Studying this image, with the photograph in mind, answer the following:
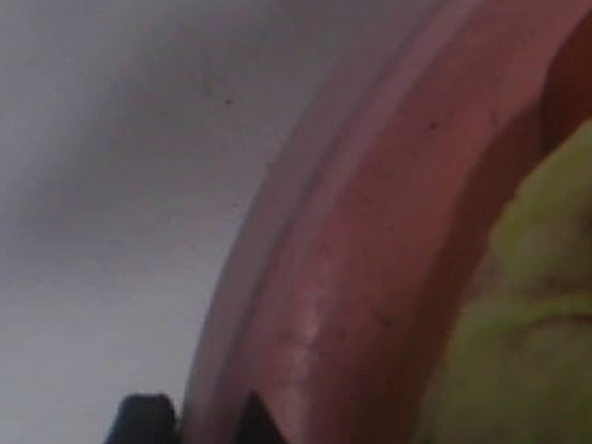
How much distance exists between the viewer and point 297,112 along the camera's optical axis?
0.24 metres

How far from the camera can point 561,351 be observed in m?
0.14

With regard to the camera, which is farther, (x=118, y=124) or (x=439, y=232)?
(x=118, y=124)

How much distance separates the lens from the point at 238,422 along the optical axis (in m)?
0.11

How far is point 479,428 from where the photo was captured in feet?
0.45

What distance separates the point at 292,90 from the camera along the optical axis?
0.790 ft

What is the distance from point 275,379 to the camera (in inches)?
5.09

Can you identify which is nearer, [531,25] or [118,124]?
[531,25]

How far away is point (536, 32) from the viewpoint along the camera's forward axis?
12.8 cm

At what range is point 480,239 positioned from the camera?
5.26 inches

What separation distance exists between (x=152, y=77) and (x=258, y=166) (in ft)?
0.12

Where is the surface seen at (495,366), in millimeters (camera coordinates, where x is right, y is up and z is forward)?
(28, -20, 135)

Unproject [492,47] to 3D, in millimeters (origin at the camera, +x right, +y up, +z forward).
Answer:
(25, 23, 126)

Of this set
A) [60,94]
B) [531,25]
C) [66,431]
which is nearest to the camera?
[531,25]

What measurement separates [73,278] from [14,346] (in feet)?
0.07

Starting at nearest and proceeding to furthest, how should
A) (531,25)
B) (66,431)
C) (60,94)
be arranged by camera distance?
(531,25) < (60,94) < (66,431)

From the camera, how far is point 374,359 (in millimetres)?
135

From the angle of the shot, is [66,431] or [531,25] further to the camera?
[66,431]

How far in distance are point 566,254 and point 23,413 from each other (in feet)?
0.50

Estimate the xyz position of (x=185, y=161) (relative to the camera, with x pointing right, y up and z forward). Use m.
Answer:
(-0.028, 0.015, 0.233)

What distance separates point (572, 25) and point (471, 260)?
0.03m

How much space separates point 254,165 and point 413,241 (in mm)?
114

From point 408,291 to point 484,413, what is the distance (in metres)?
0.02
